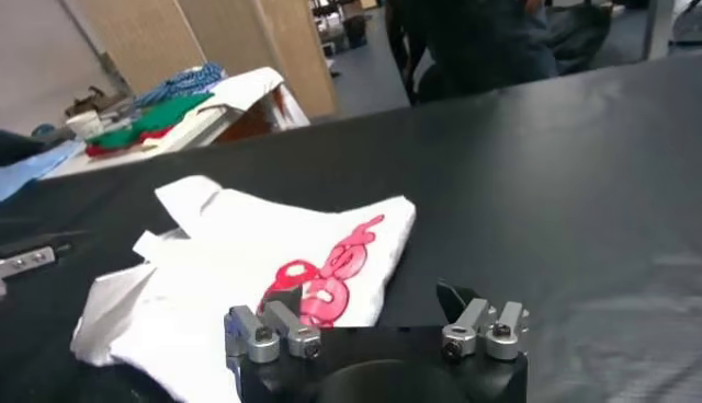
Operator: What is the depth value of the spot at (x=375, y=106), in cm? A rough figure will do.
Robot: 282 cm
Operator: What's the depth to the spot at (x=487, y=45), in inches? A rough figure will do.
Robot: 36 in
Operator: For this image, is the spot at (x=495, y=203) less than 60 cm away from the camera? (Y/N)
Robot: Y
